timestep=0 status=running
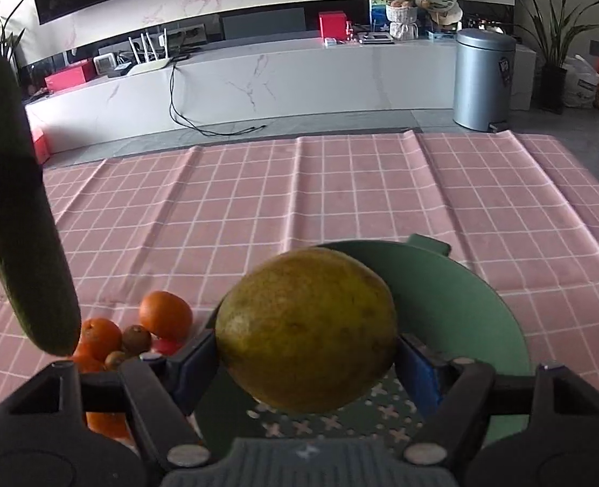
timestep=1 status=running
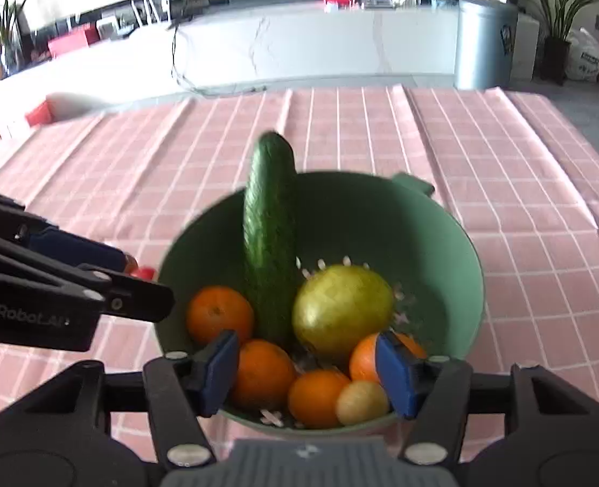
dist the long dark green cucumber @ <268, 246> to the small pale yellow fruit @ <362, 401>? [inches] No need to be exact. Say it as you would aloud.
Five inches.

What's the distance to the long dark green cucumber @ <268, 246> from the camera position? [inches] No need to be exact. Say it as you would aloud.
Ten inches.

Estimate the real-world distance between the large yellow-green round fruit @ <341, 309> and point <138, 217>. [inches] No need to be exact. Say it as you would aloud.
Eleven inches.

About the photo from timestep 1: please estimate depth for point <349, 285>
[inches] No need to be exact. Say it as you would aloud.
Nine inches.

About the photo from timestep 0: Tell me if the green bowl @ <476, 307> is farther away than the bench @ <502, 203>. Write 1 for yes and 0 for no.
0

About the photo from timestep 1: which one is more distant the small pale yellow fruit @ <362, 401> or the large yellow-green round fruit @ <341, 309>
The large yellow-green round fruit.

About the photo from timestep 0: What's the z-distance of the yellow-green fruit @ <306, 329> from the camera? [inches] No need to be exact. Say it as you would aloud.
Four inches.

